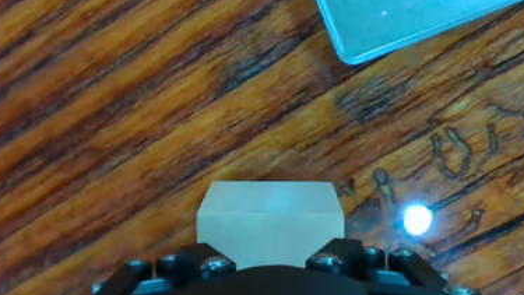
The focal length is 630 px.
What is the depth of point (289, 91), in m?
0.317
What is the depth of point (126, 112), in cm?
31.9
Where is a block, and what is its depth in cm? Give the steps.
Position in the image: (267, 221)
Edges: (197, 225), (344, 225)
Size in the image = 344 - 197 = 147 px
Physical size ~ 5.4 cm
Depth = focal length * physical size / size in the image = 630 * 5.4 / 147 = 23.1 cm
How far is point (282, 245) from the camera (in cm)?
23.1
